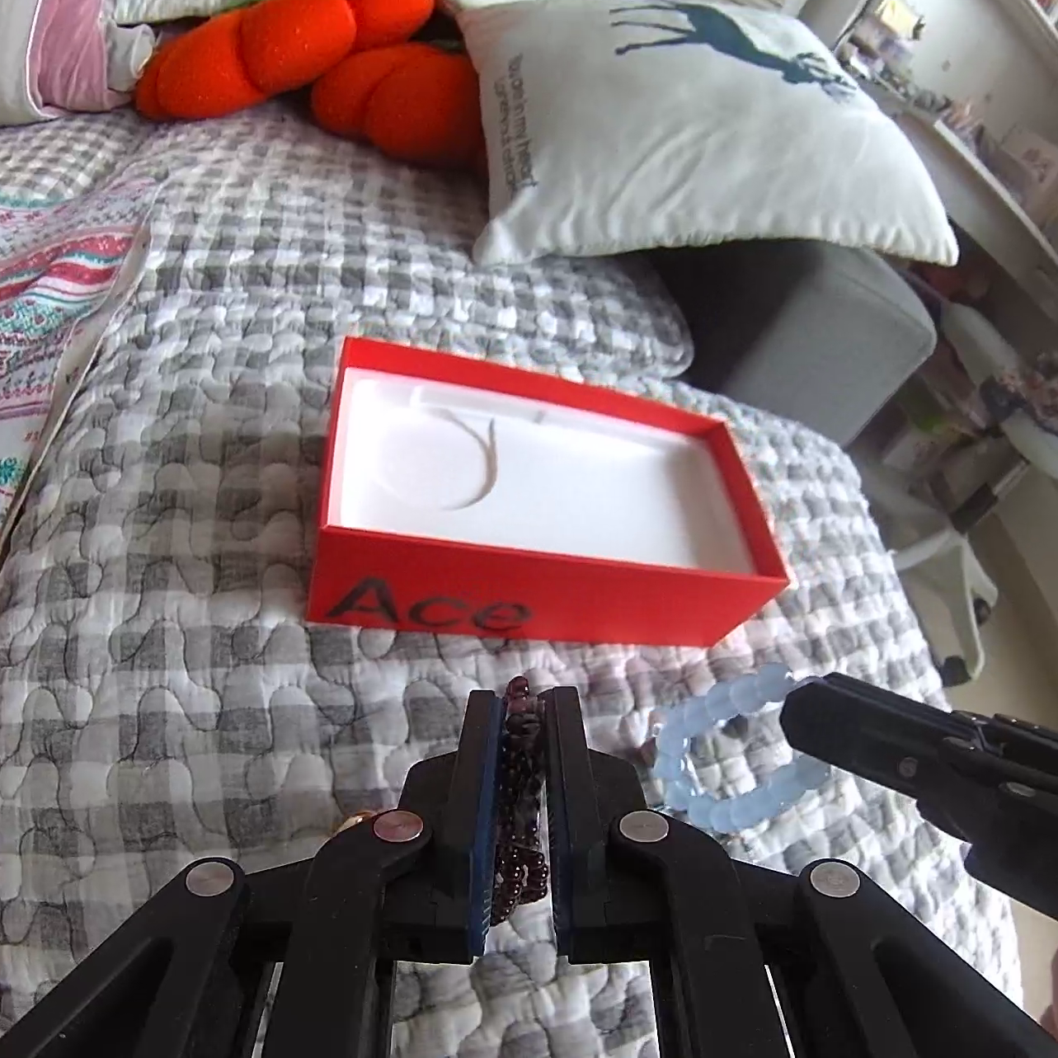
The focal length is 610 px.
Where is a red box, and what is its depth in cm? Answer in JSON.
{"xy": [489, 497], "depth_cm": 22.9}
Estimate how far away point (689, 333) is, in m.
0.492
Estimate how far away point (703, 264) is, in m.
0.484
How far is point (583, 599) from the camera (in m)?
0.218
